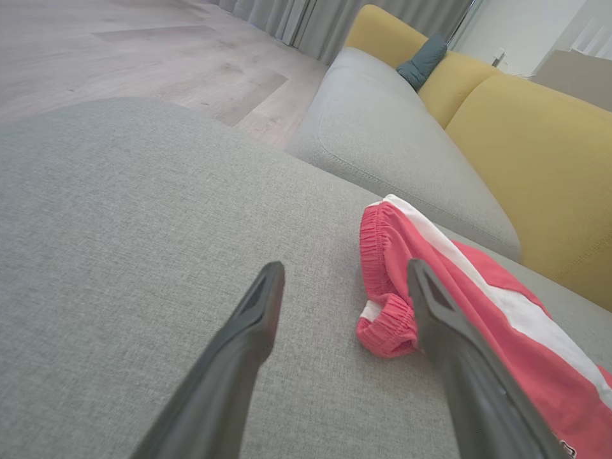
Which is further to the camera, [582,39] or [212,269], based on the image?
[582,39]

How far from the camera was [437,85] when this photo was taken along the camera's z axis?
1.843 meters

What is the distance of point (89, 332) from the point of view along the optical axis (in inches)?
6.23

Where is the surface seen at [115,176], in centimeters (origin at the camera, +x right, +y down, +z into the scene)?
(-14.2, -4.0, 25.1)

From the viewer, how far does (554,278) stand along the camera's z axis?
61.6 centimetres

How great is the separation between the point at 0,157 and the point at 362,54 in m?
2.444

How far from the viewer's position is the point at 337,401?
0.171 m

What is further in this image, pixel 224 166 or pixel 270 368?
pixel 224 166

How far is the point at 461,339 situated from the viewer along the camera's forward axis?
2.72 inches

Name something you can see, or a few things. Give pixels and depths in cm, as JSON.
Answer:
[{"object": "waistband", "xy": [382, 268], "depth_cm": 21.5}]

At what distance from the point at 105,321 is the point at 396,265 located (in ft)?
0.552

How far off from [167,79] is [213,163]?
1281mm

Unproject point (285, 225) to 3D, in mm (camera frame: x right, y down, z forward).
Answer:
(-17, -3, 274)

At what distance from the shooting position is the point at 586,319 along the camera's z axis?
376mm

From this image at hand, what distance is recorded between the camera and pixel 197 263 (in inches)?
8.28

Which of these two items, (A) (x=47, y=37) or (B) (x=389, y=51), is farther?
(B) (x=389, y=51)

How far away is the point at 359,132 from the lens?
66.1 cm

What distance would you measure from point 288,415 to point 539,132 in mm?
1034
